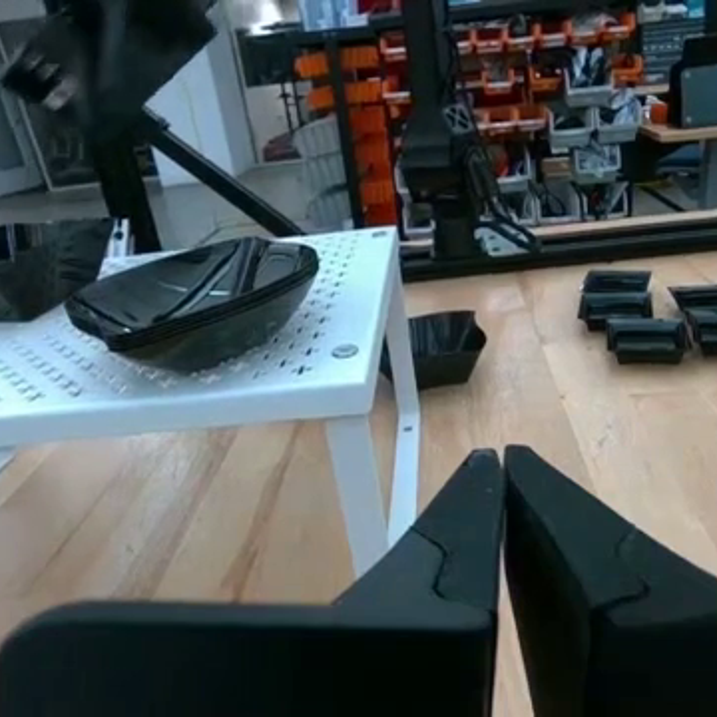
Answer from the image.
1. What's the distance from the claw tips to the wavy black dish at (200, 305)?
~13.9 centimeters.
